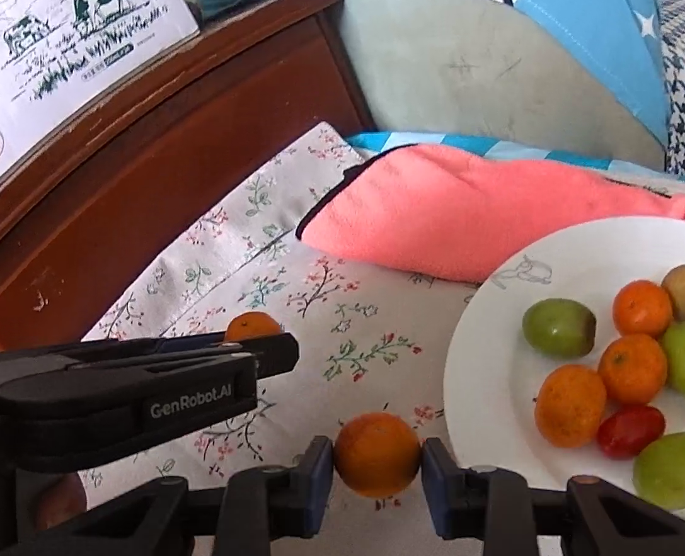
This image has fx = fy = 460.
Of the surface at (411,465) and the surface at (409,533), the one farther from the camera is the surface at (409,533).
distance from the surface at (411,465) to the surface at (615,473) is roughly 9.9 cm
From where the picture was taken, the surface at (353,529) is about 18.6 cm away.
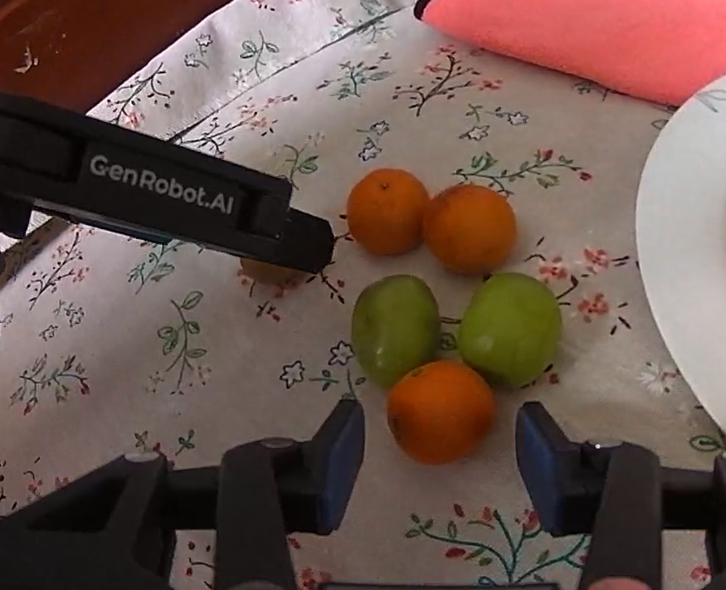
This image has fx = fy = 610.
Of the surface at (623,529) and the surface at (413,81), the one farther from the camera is the surface at (413,81).
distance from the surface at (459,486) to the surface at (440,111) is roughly 17.1 cm
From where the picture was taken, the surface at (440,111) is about 27.0 cm away.
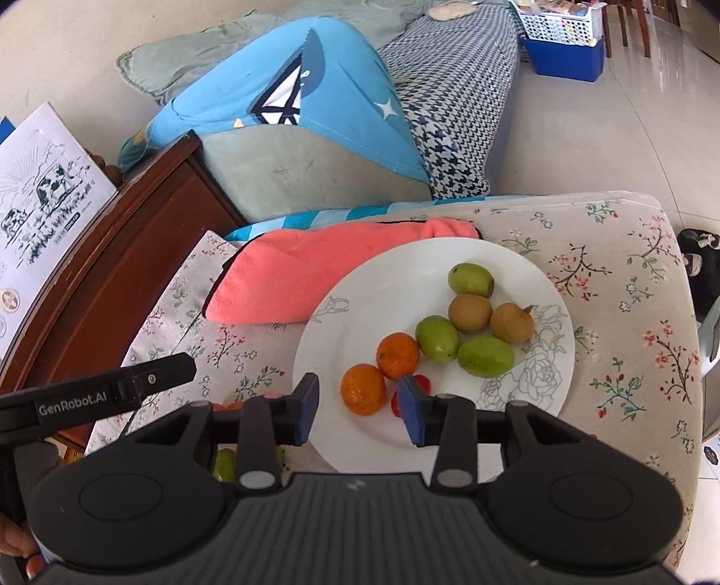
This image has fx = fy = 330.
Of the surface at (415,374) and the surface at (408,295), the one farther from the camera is the surface at (408,295).
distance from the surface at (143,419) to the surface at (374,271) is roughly 32.5 cm
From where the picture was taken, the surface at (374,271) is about 29.3 cm away.
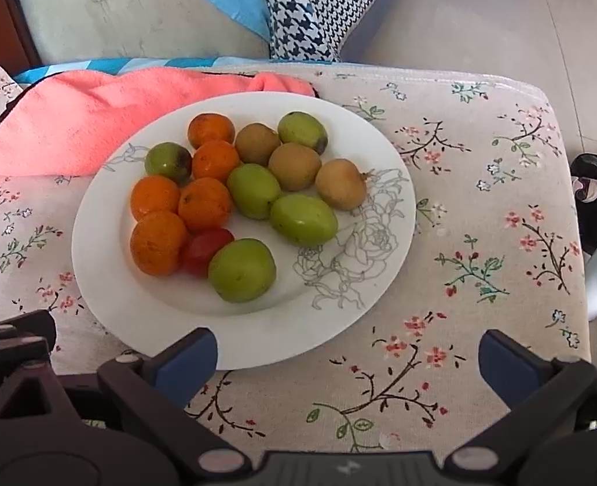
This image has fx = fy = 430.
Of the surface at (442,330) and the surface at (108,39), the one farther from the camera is the surface at (108,39).
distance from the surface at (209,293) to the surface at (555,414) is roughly 18.4 cm
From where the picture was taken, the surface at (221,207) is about 22.9 cm away.
